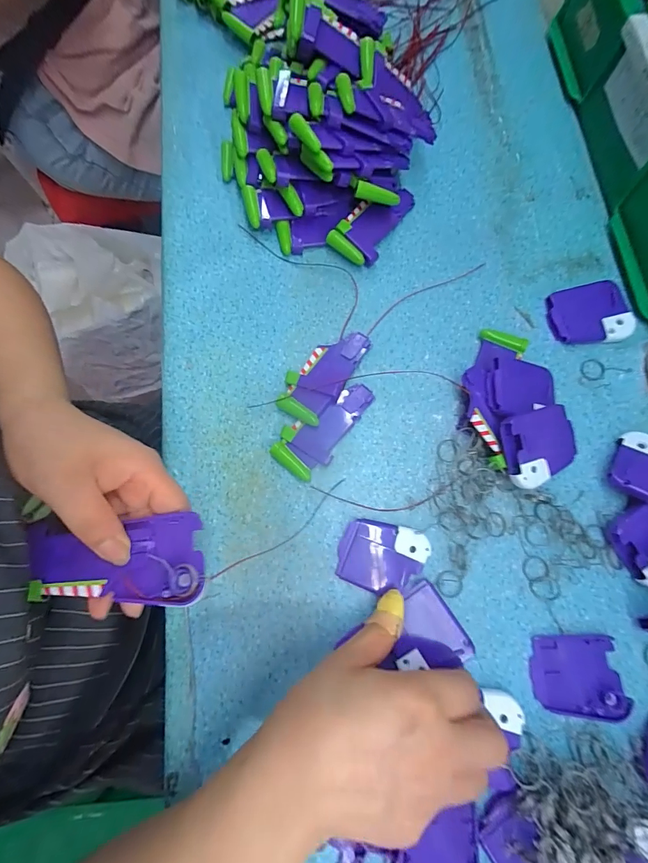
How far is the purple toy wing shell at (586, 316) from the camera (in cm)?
31.2
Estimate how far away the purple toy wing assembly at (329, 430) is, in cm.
29.6
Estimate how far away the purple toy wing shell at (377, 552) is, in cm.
27.5
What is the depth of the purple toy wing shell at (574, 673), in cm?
25.7
